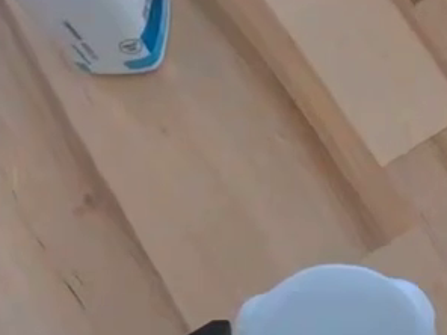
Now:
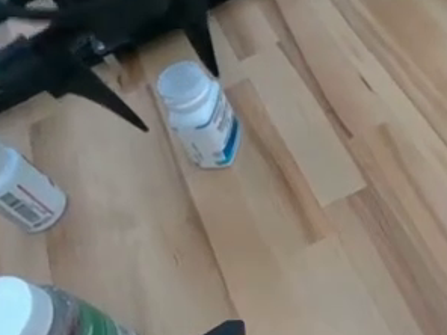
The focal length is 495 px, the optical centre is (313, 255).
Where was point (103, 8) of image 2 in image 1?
out of view
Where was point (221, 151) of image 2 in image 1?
[138, 39]
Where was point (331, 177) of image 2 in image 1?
[389, 92]
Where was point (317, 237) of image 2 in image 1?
[384, 236]
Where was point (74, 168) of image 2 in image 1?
out of view
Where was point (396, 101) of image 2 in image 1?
out of view
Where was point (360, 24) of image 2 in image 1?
out of view
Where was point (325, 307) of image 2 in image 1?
out of view
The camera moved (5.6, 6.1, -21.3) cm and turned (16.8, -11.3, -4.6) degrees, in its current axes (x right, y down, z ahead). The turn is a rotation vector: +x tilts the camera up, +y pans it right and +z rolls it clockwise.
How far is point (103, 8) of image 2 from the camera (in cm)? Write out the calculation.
Match in image 1: out of view, so can't triangulate
Depth ≈ 27.2 cm
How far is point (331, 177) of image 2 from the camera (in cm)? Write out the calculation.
Match in image 1: (389, 92)
Lens distortion: small
With the camera's turn undone = (389, 92) rotated by (-16.8, 11.3, 4.6) degrees = (495, 249)
Shift in x = 495 − 331 = 164 px
Pixels from centre = 495 − 313 = 182 px
Depth = (focal length × move right − pixels from centre × move ahead) / shift = (495 × 5.6 − 182 × (-21.3)) / 164 = (2772 − (-3876.6)) / 164 = 6648.6 / 164 = 40.5 cm
